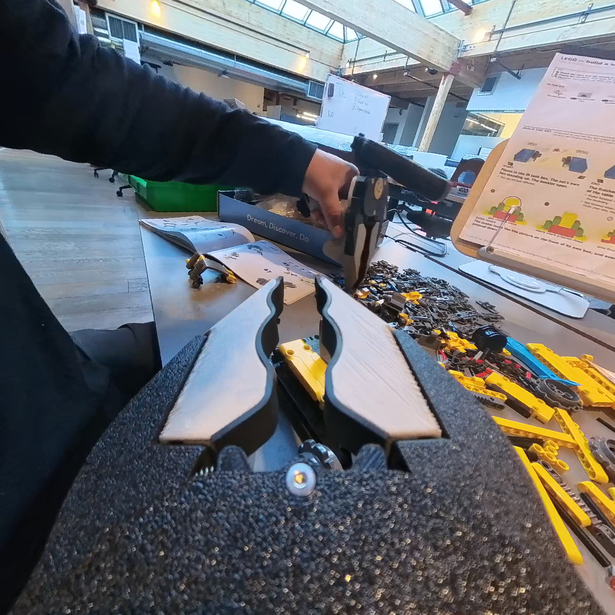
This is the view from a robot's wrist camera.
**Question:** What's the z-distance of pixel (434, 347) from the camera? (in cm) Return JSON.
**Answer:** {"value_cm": 31.8}

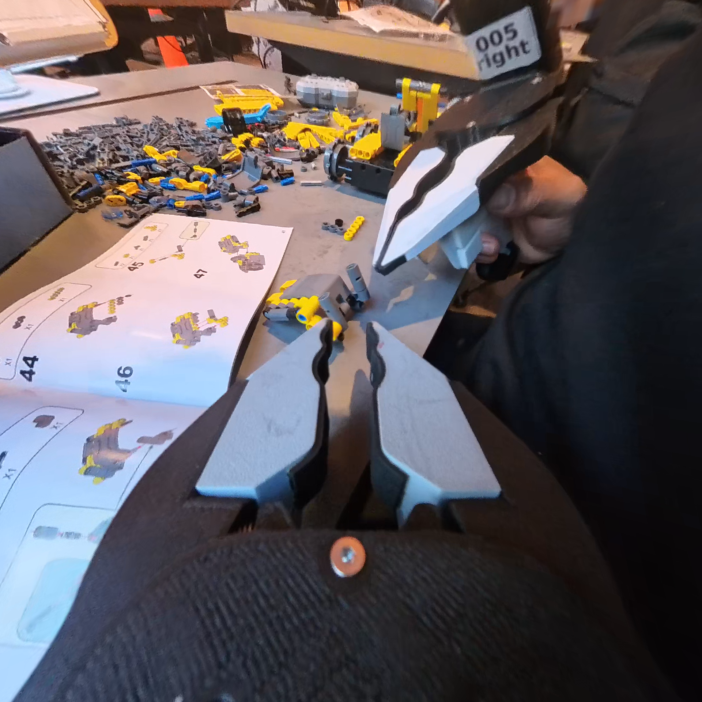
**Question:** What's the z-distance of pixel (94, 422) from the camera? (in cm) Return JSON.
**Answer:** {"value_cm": 12.0}

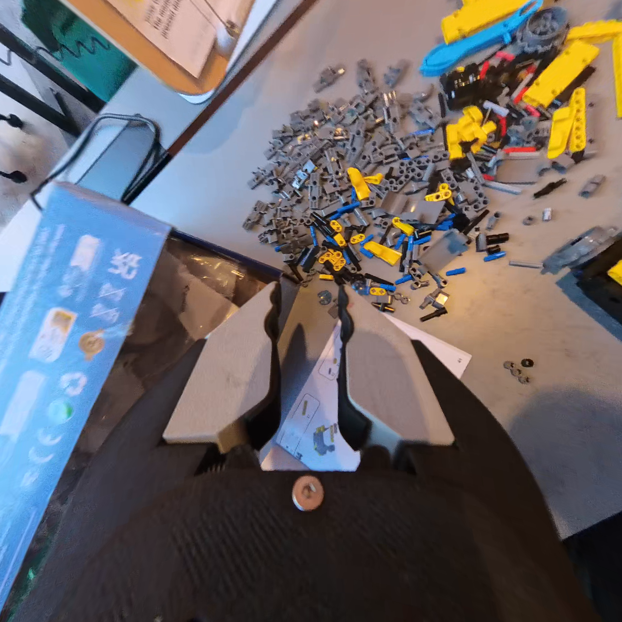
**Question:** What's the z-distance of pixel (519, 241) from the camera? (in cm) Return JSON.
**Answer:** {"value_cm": 23.8}

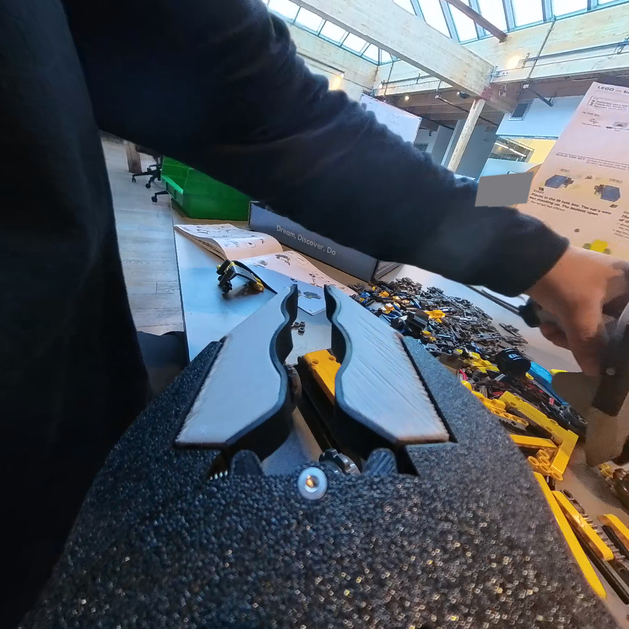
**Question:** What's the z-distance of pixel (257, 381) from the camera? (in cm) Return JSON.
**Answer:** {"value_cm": 7.9}

